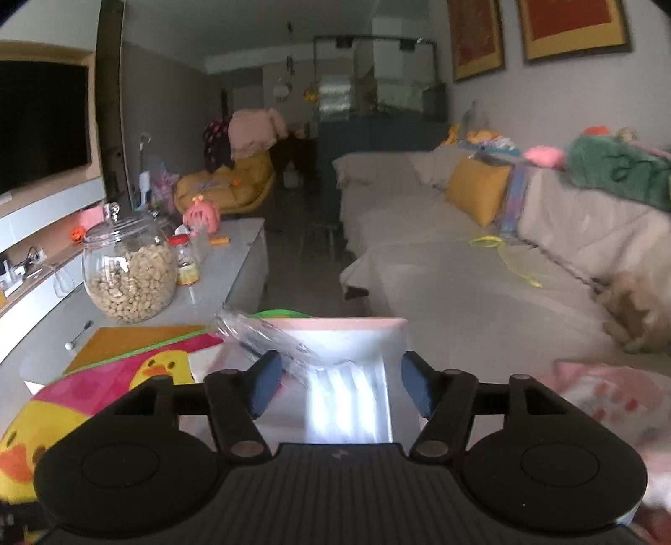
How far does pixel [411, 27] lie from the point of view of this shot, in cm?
Approximately 242.9cm.
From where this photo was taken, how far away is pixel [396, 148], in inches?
I'd say 80.5in.
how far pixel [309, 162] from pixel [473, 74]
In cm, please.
Roughly 258.3cm in a straight line.
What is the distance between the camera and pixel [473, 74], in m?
That's 1.543m.
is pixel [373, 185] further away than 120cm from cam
yes
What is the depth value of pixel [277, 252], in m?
Maybe 2.057m.
